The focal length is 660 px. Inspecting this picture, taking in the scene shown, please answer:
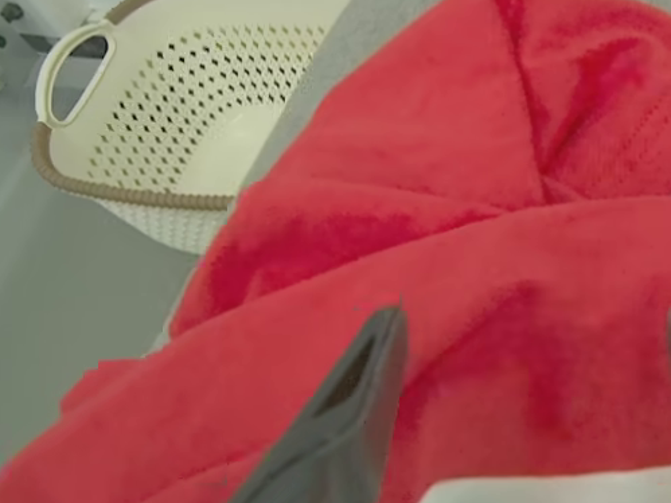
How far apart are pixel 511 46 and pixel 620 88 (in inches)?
1.15

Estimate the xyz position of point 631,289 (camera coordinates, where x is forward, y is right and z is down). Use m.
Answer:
(0.114, 0.054, 0.007)

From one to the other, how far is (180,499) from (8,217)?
72.7 cm

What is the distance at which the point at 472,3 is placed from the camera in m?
0.17

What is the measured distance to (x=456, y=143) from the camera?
15.2cm

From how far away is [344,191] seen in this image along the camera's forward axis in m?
0.15

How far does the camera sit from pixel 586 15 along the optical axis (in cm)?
15.7

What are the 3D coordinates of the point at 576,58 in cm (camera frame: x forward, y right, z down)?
(15.2, 5.7, -4.8)

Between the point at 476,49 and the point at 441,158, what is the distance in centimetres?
3.2

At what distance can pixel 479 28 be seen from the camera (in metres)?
0.16

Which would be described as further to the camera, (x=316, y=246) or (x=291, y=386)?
(x=316, y=246)

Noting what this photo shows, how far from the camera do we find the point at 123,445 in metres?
0.13

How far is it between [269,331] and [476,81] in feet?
0.25

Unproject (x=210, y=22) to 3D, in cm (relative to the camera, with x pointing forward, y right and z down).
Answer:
(60.5, -10.2, -19.4)

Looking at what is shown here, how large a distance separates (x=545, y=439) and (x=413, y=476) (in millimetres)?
24

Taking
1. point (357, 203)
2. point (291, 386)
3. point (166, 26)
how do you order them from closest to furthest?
1. point (291, 386)
2. point (357, 203)
3. point (166, 26)

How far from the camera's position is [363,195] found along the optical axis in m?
0.15

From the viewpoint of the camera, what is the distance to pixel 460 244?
0.417 feet

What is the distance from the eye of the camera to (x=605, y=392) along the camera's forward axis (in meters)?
0.11

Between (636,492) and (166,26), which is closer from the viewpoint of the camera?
(636,492)

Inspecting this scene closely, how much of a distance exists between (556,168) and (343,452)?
97mm

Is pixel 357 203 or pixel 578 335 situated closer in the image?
pixel 578 335

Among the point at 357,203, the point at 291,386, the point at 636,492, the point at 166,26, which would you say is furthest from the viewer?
the point at 166,26
